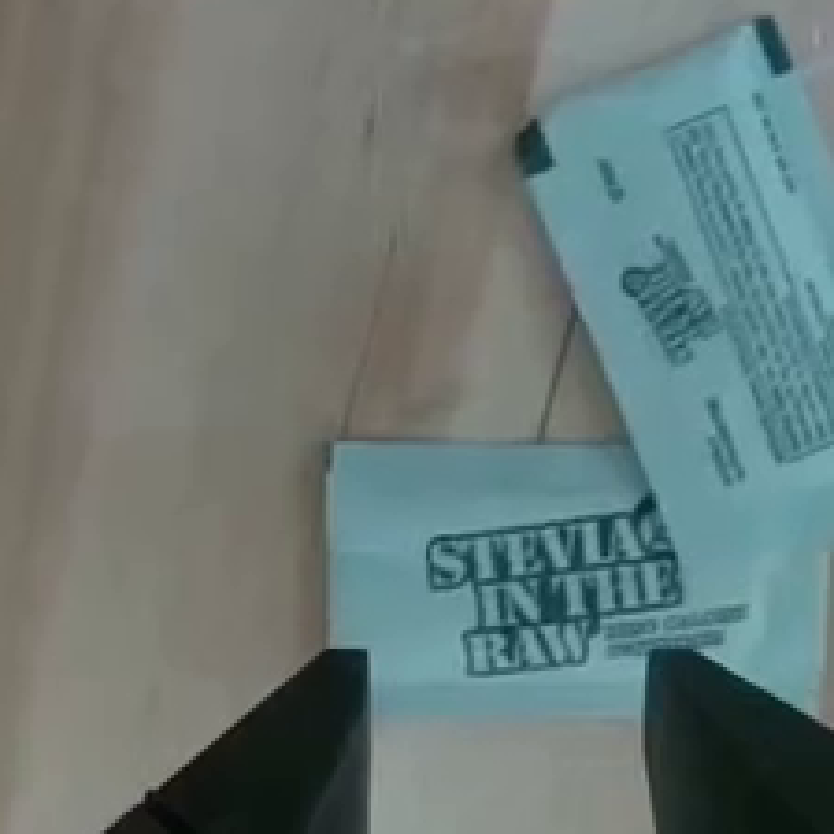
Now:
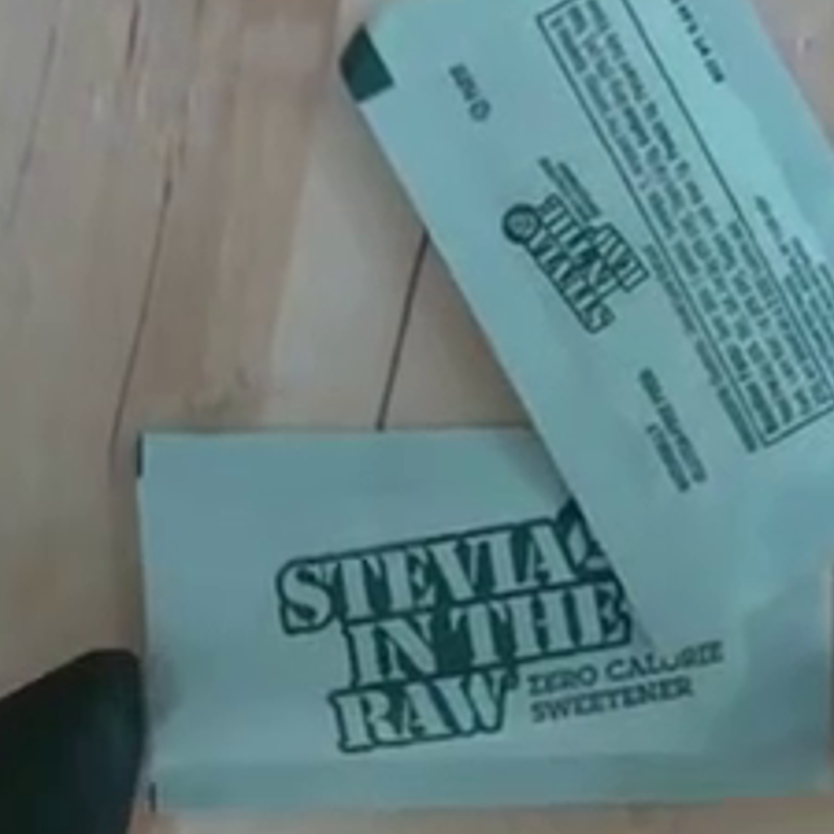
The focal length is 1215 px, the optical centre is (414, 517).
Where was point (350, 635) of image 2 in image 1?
[479, 592]
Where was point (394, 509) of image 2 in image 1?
[515, 502]
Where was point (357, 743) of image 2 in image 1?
[480, 669]
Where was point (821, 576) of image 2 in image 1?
[820, 558]
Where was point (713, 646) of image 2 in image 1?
[741, 608]
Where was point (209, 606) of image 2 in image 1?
[375, 568]
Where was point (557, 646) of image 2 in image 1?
[629, 605]
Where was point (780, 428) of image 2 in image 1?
[801, 449]
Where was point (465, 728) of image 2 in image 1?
[558, 661]
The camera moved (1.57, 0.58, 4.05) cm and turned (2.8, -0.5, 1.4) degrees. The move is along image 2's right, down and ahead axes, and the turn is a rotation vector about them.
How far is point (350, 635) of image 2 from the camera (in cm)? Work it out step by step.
Same point in image 1: (479, 592)
Lens distortion: small
Without the rotation = (479, 592) rotated by (-2.8, 0.5, -1.4) degrees = (492, 650)
Parallax in x = 492 - 350 = 142 px
Pixels from centre = 492 - 414 = 78 px
Depth = (focal length * move right - pixels from centre * move ahead) / parallax = (1215 * 1.57 - 78 * 4.05) / 142 = (1907.55 - 315.9) / 142 = 1591.65 / 142 = 11.2 cm
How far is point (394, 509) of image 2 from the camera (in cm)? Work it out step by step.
Same point in image 1: (515, 502)
Lens distortion: small
Without the rotation = (515, 502) rotated by (-2.8, 0.5, -1.4) degrees = (526, 559)
Parallax in x = 526 - 394 = 132 px
Pixels from centre = 526 - 414 = 112 px
Depth = (focal length * move right - pixels from centre * move ahead) / parallax = (1215 * 1.57 - 112 * 4.05) / 132 = (1907.55 - 453.6) / 132 = 1453.95 / 132 = 11.0 cm
